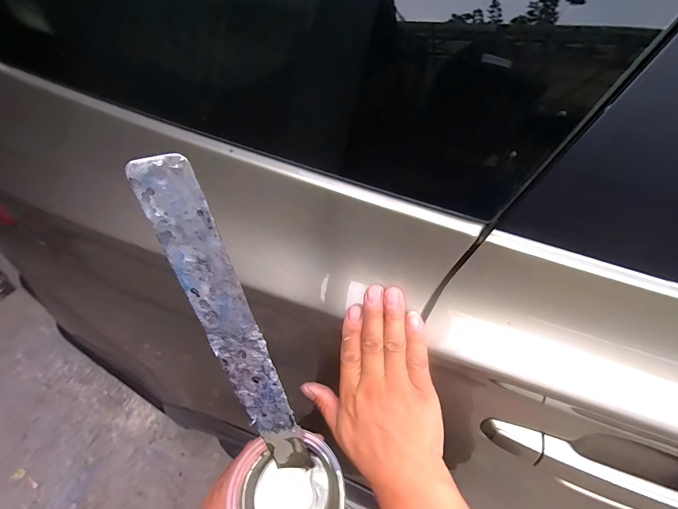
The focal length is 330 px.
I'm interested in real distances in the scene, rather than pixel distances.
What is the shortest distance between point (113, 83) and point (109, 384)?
1.323m

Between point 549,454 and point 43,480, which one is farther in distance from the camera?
point 43,480

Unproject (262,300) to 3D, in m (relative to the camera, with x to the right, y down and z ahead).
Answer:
(-0.080, 0.048, 0.342)

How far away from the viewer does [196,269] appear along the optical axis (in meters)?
0.182

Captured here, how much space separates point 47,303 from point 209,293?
882 mm

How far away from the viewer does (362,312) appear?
0.966 ft

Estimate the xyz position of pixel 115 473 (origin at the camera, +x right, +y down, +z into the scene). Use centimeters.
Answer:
(-82.6, 80.8, 120.6)

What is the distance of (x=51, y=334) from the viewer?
1427 millimetres

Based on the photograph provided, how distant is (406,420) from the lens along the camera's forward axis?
262mm

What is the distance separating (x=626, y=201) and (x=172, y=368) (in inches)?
29.39

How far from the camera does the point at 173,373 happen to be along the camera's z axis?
2.182 ft

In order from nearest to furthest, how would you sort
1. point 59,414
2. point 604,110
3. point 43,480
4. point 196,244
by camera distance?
point 196,244
point 604,110
point 43,480
point 59,414

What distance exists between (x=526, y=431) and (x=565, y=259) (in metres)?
0.165

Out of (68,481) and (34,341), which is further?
(34,341)

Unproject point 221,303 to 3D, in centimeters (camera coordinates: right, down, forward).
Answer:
(-6.9, 2.9, 19.3)

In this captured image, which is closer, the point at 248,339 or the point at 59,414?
the point at 248,339

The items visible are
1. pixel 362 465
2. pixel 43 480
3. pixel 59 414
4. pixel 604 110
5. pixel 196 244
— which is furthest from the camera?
pixel 59 414

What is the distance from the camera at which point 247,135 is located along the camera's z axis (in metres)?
0.836

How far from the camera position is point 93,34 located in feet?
1.627

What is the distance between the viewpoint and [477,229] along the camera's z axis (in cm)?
26.4

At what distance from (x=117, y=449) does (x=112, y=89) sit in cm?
132.1

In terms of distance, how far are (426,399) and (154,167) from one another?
0.253 metres

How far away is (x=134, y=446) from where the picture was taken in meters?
1.267
